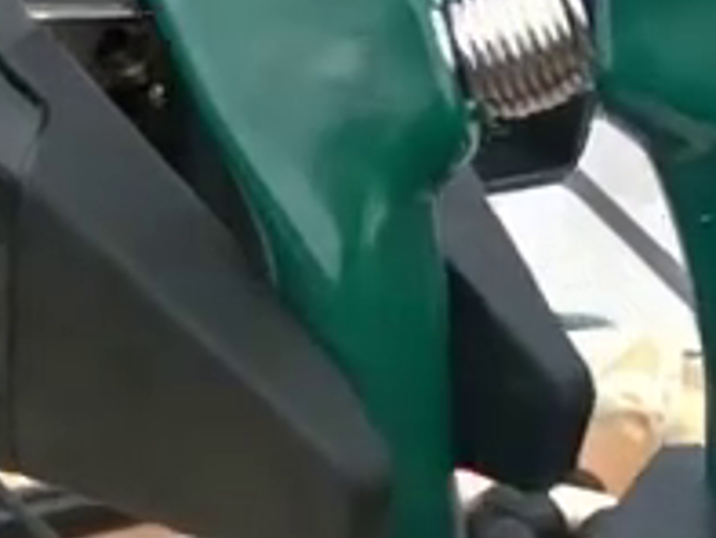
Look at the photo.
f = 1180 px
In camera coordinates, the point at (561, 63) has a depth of 9.3 centimeters.
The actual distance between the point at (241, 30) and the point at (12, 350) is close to 3.5 centimeters.
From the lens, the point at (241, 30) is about 9.5 centimeters away.
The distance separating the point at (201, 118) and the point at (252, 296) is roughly 1.4 centimeters.
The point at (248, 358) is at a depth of 9.4 centimeters.
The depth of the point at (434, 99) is 9.5 centimeters.
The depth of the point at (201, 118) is 9.7 centimeters.
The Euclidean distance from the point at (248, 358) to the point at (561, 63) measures 3.3 centimeters.
